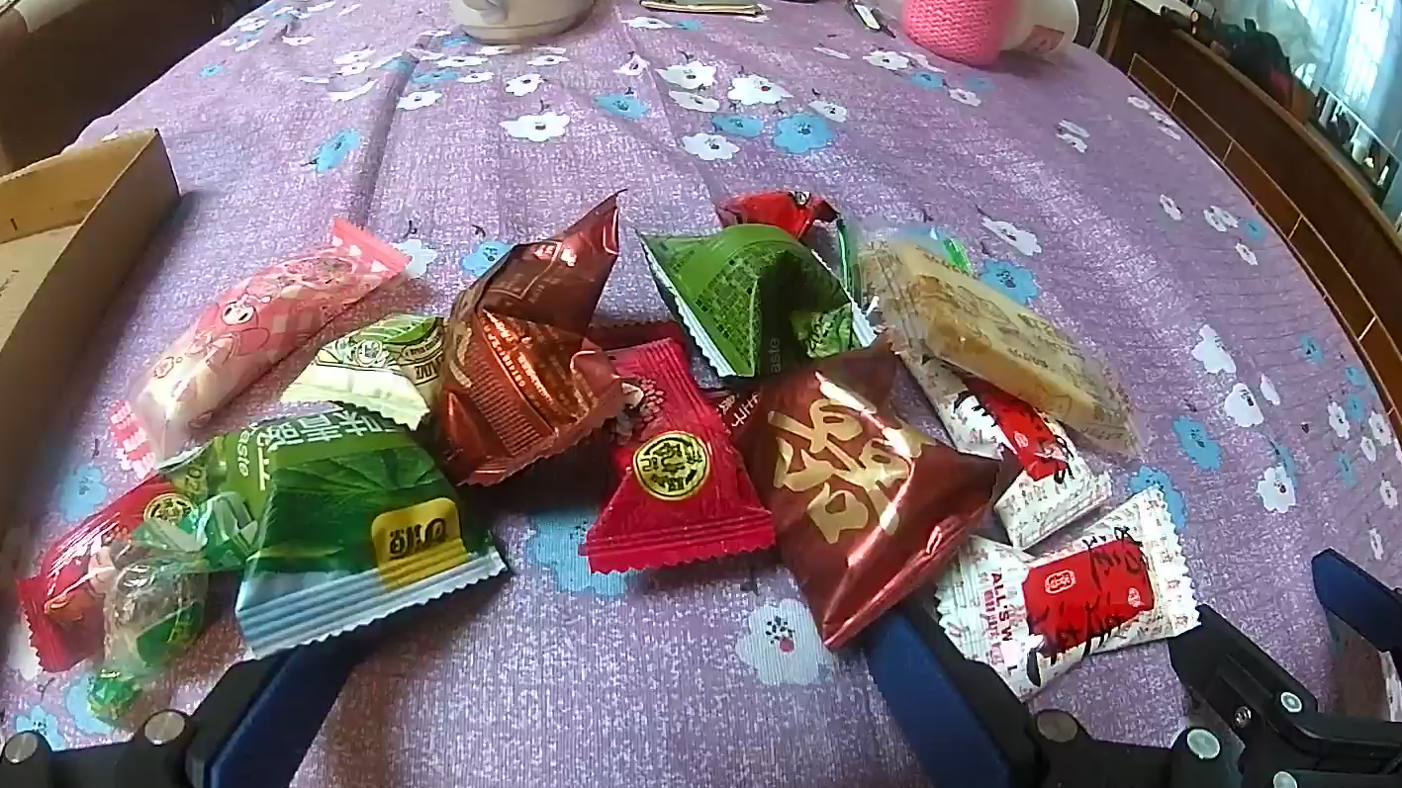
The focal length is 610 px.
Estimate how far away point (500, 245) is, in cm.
17.9
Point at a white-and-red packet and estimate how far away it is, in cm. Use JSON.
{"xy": [1074, 592], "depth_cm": 9.4}
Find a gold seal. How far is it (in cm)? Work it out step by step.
Location: (678, 483)
Edge pixels: (632, 466), (709, 466)
Size in the image = 709 - 632 = 77 px
Physical size ≈ 1.4 cm
Depth = focal length × physical size / size in the image = 610 × 1.4 / 77 = 11.1 cm
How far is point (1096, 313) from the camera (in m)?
0.164
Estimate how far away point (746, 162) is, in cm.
20.7
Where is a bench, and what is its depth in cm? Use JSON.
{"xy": [618, 741], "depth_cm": 10.0}
